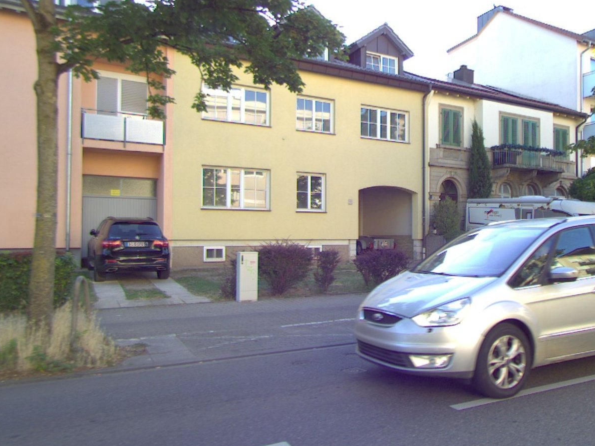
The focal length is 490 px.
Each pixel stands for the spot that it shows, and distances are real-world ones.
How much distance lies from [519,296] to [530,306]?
0.14m

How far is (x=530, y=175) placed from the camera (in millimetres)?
24101

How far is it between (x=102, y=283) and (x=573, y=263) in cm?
1089

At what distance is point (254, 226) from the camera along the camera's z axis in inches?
739

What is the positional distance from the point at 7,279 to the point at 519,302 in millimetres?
8663

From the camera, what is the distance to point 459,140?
2305 cm

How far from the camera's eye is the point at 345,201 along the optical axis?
20427 mm

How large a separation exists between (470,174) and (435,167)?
5.60 ft

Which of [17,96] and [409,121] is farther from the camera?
[409,121]

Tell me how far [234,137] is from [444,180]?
11261 mm

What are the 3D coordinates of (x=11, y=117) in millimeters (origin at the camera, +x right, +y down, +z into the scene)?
(-8454, -3030, 15822)

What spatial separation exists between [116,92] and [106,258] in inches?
293

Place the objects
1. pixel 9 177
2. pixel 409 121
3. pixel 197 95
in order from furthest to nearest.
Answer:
pixel 409 121, pixel 9 177, pixel 197 95

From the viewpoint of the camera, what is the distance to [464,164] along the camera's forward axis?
75.8ft

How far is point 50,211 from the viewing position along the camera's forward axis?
21.1 feet

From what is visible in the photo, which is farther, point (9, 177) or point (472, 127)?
point (472, 127)

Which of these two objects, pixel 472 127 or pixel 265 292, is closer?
pixel 265 292

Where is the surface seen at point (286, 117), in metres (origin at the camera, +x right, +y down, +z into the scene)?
(-0.40, -3.95, 19.39)

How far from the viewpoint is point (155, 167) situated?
1856 centimetres

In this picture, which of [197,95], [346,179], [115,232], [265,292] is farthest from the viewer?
[346,179]

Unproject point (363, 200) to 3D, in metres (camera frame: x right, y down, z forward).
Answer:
(3.65, -1.16, 26.59)

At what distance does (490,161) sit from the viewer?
22.8 metres

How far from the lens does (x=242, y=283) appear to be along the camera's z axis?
35.2 feet
